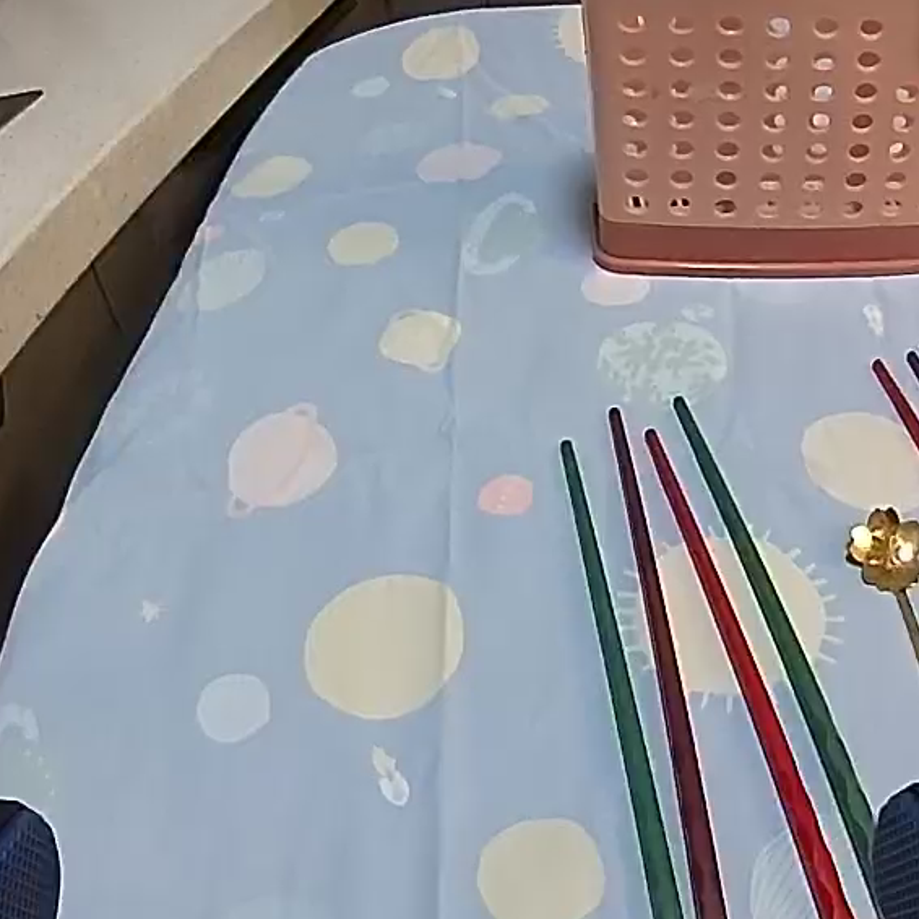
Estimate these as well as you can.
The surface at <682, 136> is 6.6 centimetres above the table.
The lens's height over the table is 25.4 centimetres.
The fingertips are 13.6 centimetres off the table.
